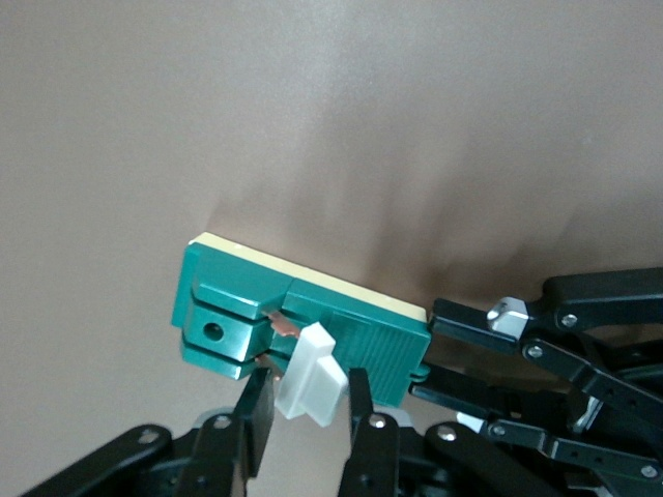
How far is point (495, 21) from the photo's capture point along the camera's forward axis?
159 millimetres

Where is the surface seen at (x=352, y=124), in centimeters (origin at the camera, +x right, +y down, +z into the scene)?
(0.8, -5.6, 17.8)

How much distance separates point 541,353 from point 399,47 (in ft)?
0.455

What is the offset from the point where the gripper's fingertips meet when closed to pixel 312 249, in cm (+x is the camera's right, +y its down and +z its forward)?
(0.0, -6.0, 3.4)

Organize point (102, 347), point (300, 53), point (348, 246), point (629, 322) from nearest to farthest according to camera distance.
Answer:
point (629, 322) < point (300, 53) < point (348, 246) < point (102, 347)

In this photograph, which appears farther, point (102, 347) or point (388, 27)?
point (102, 347)

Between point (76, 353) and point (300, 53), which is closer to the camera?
point (300, 53)

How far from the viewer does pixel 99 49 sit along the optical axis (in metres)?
0.183

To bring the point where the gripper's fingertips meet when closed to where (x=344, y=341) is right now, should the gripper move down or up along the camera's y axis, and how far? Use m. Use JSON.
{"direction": "up", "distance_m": 0.020}

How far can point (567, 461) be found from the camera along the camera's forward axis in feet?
0.548

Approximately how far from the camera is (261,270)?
0.180 metres

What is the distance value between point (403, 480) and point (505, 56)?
0.160 meters

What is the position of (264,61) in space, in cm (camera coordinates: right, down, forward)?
(-3.0, -8.3, 17.5)

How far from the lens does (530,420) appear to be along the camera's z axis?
0.176m

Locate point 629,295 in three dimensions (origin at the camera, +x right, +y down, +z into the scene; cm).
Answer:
(11.1, 1.7, 14.9)

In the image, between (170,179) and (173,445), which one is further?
(170,179)

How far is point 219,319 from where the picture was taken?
161 mm

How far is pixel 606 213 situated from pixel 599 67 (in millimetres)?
61

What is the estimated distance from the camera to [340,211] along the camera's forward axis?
190mm

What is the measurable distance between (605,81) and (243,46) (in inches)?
5.96

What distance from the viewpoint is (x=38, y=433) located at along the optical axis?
0.851ft

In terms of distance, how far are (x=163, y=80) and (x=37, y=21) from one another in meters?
0.063

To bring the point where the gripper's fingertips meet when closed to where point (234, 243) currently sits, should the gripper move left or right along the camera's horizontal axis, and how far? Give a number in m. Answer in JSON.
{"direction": "left", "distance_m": 0.039}

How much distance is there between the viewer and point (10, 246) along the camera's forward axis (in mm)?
220

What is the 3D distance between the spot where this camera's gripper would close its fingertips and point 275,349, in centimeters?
2.7

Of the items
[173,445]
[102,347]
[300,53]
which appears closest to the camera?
[173,445]
